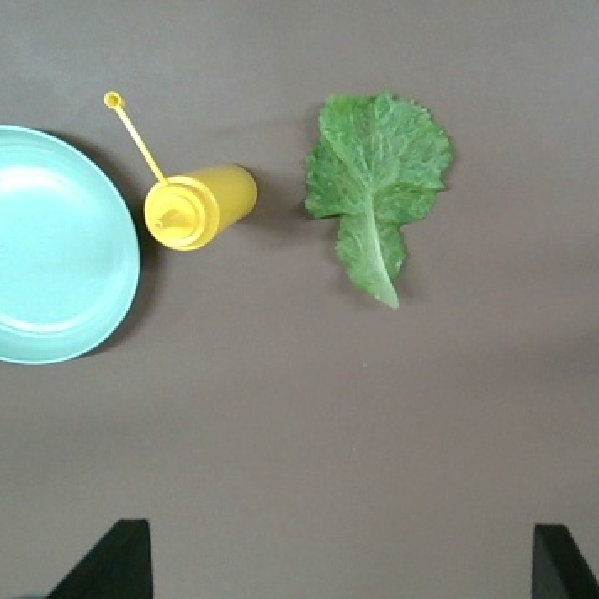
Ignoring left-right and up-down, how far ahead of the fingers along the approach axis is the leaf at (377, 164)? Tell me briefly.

37.8 centimeters ahead.

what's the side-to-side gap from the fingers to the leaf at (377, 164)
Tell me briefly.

Something like 0.3 centimeters to the right.

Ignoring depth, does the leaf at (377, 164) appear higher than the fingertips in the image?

Yes.

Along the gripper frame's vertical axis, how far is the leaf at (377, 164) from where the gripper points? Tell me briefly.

Around 12.8 centimeters up, I think.

